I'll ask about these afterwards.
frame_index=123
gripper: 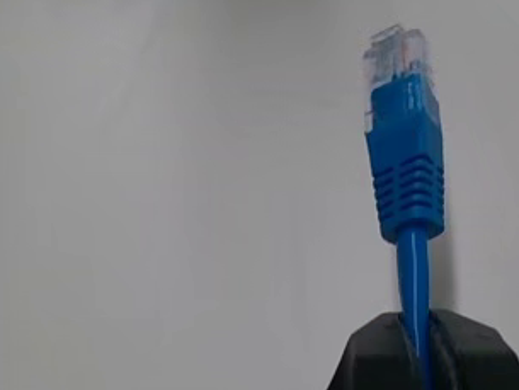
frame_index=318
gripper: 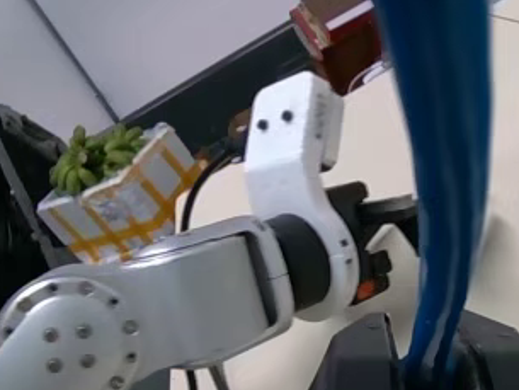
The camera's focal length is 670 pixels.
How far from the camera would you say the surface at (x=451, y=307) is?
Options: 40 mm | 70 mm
70 mm

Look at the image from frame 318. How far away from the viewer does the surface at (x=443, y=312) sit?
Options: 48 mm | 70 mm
70 mm

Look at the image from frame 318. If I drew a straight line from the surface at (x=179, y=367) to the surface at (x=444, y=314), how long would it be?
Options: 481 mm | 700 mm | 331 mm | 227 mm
227 mm

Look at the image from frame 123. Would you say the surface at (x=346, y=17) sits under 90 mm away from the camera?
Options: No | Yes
No

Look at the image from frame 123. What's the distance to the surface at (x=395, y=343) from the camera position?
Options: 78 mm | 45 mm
78 mm

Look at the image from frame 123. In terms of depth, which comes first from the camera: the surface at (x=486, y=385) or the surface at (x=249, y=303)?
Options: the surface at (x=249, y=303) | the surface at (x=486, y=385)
the surface at (x=486, y=385)

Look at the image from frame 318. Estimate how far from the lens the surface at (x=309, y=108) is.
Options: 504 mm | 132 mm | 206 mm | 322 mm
322 mm

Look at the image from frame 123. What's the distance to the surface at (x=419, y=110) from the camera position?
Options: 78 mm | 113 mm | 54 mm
113 mm

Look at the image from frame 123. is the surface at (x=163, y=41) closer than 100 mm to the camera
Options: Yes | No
No

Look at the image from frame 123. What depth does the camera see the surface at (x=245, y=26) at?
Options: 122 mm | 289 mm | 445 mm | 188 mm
188 mm

